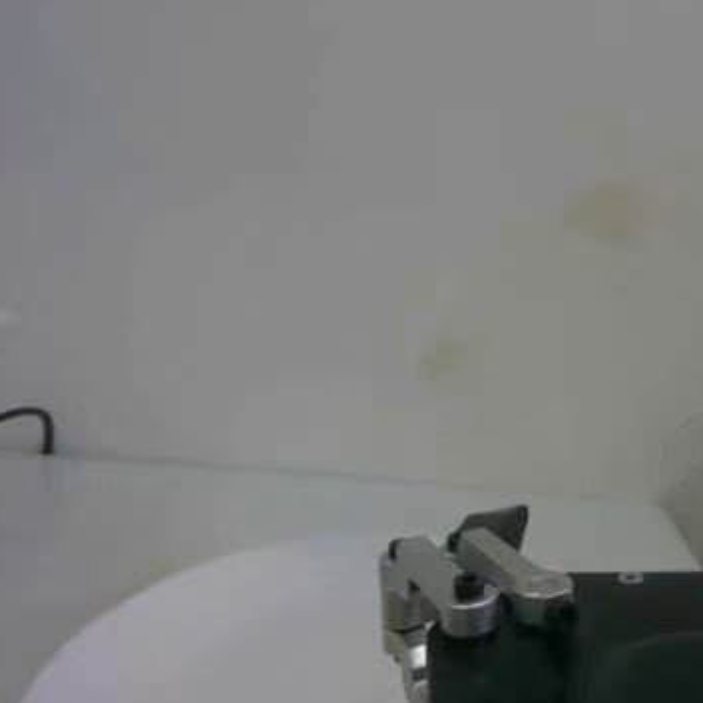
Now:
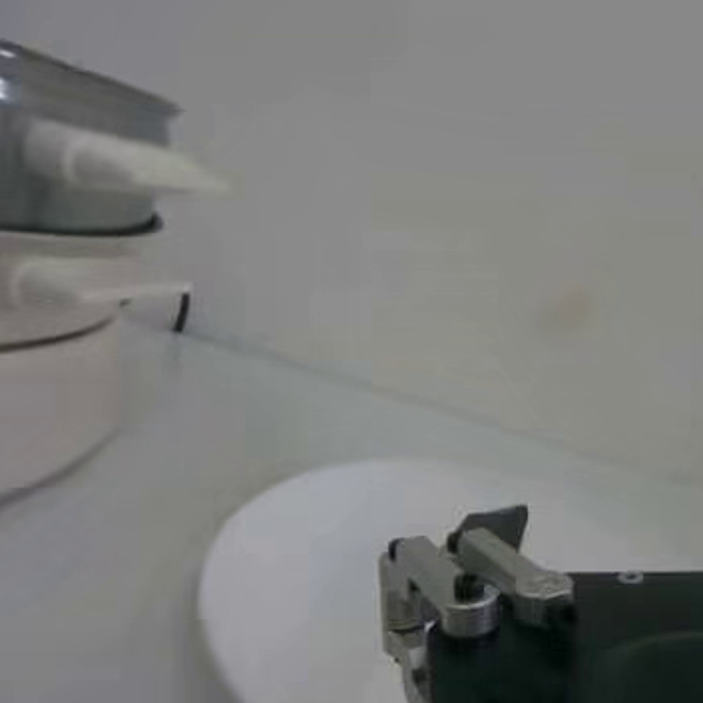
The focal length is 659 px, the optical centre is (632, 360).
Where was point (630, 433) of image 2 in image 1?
[535, 462]
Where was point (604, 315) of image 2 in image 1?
[485, 353]
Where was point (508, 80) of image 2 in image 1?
[341, 142]
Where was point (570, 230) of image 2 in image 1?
[433, 276]
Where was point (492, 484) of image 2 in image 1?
[376, 548]
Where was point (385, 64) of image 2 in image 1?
[212, 149]
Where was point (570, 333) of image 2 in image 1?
[455, 377]
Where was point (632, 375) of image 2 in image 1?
[525, 405]
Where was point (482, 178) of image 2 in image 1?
[335, 242]
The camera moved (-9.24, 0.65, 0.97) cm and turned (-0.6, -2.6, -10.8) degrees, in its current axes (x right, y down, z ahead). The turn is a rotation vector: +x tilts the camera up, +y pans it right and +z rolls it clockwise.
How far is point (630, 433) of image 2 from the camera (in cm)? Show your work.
Match in image 1: (535, 462)
Lens distortion: small
With the camera's turn undone = (535, 462) rotated by (0.6, 2.6, 10.8) degrees = (549, 437)
Shift in x = 549 - 630 = -81 px
Pixels from centre = 549 - 632 = -83 px
Depth = (focal length · move right - pixels from centre · move ahead) / shift = (659 · (-9.24) - (-83) · 0.97) / (-81) = (-6089.16 - (-80.51)) / (-81) = -6008.65 / (-81) = 74.2 cm
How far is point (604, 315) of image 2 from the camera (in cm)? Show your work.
Match in image 1: (485, 353)
Lens distortion: small
With the camera's turn undone = (485, 353) rotated by (0.6, 2.6, 10.8) degrees = (520, 322)
Shift in x = 520 - 604 = -84 px
Pixels from centre = 520 - 632 = -112 px
Depth = (focal length · move right - pixels from centre · move ahead) / shift = (659 · (-9.24) - (-112) · 0.97) / (-84) = (-6089.16 - (-108.64)) / (-84) = -5980.52 / (-84) = 71.2 cm
